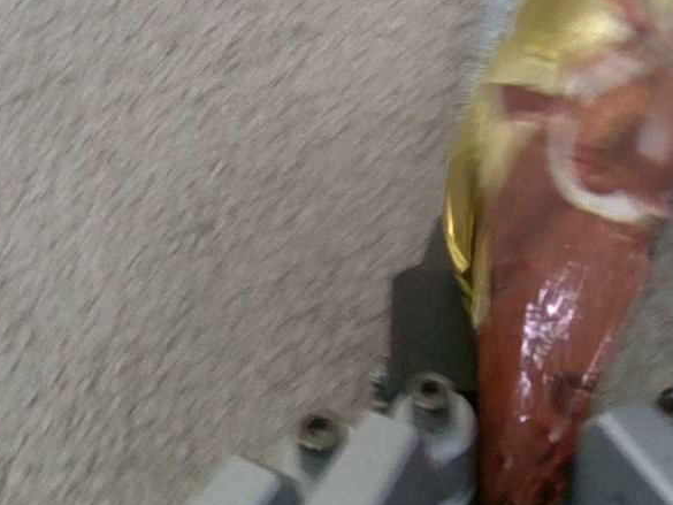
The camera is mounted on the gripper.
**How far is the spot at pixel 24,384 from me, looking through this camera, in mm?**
I'd say 137 millimeters.

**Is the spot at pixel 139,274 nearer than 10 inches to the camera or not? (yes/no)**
Yes.

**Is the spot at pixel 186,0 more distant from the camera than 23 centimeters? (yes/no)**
No.

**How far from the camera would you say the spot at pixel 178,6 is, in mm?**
151 millimeters from the camera.

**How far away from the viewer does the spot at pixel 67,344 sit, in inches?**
Somewhere near 5.4 inches.

